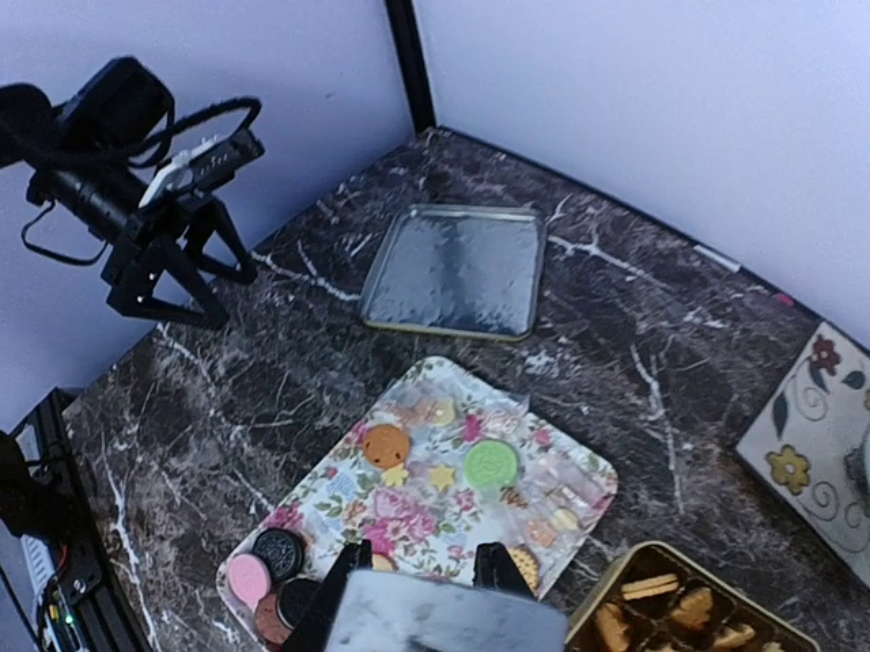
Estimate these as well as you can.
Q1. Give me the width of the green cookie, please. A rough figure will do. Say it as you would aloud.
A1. Four centimetres

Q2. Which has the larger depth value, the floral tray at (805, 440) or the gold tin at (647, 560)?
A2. The floral tray

